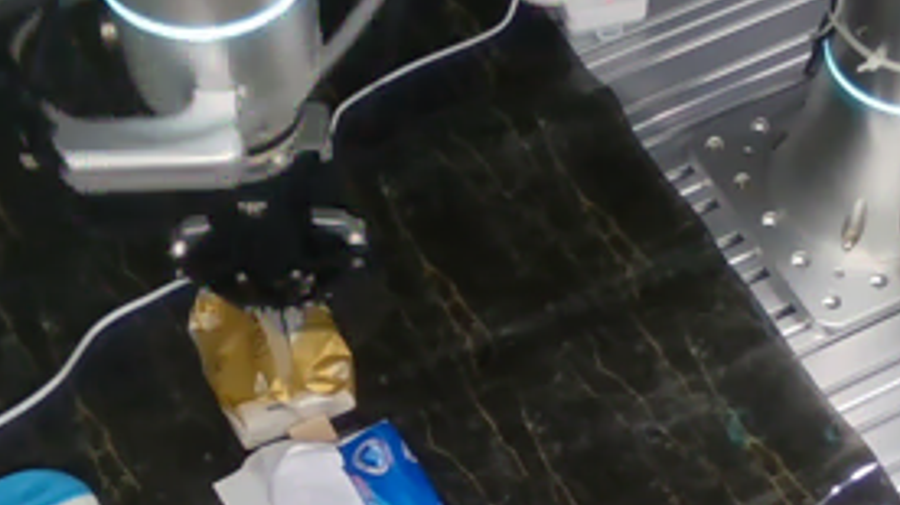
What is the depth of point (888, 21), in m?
1.032
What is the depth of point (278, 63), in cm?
72.0
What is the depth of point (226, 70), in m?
0.706
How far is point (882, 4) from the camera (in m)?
1.027
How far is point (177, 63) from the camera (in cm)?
70.2
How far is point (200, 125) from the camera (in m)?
0.742
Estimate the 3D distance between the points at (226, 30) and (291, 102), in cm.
6.8
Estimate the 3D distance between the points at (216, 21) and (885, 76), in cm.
56.3
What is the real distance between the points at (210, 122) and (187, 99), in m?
0.018
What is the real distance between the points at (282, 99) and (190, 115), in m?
0.045
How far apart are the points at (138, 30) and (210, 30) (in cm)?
4.5
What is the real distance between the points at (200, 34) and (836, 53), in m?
0.569
